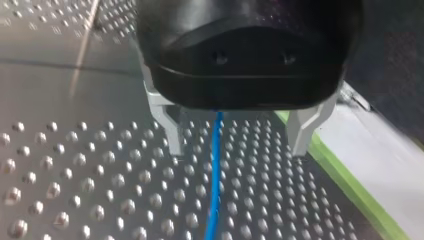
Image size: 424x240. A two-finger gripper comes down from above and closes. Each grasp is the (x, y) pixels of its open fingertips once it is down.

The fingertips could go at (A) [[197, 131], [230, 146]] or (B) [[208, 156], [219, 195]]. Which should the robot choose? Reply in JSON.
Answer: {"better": "A", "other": "slips"}

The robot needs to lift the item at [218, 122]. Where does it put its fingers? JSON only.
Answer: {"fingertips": [[200, 146], [228, 157]]}

